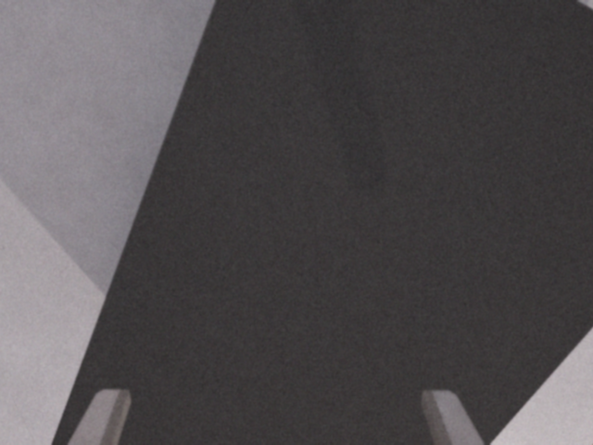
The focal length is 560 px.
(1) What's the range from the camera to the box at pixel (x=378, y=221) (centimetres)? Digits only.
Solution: 13.0
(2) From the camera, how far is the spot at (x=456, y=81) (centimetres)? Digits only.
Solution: 11.6
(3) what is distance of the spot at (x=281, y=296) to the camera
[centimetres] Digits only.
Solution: 13.8
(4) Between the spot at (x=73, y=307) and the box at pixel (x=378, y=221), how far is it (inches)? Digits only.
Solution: 6.5
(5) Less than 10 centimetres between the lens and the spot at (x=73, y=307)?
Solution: No
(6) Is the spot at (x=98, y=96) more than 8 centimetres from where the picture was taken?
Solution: Yes
